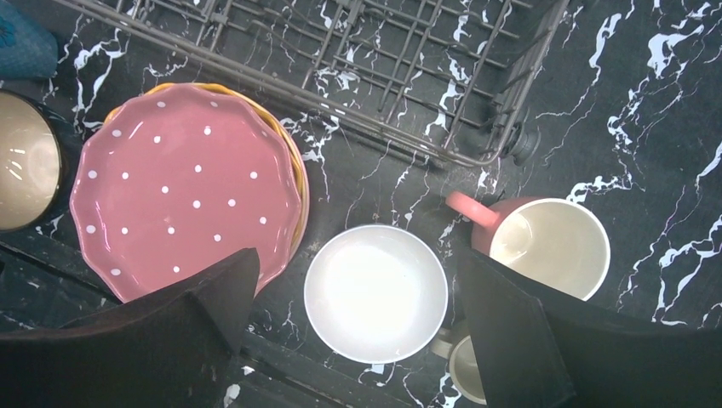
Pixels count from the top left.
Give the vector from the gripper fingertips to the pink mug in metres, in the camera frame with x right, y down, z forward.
(0.165, 0.005, 0.187)
